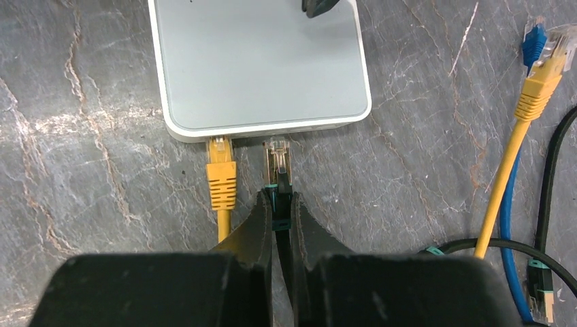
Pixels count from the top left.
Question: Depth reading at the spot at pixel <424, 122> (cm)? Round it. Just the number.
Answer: 20

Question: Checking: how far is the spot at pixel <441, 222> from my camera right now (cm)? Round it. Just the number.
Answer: 20

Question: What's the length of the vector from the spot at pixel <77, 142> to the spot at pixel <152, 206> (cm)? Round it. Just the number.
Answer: 4

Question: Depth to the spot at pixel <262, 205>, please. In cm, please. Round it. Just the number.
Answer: 12

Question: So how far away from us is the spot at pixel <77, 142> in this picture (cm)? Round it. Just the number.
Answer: 13

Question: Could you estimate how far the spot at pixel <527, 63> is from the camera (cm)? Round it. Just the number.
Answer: 23

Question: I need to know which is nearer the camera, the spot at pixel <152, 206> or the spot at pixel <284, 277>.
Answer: spot at pixel <284, 277>

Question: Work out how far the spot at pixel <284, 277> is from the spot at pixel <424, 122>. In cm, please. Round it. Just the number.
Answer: 15

